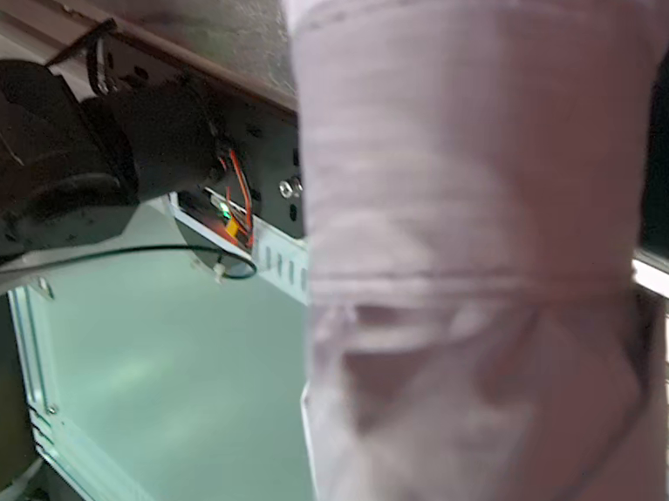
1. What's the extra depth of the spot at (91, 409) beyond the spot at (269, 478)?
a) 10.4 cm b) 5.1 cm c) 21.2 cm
c
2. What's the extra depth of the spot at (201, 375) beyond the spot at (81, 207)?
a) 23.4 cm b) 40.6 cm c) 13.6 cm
a
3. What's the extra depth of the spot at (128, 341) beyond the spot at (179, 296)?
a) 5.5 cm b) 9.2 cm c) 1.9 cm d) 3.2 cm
b
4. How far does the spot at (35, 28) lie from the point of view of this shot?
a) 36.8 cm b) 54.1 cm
b
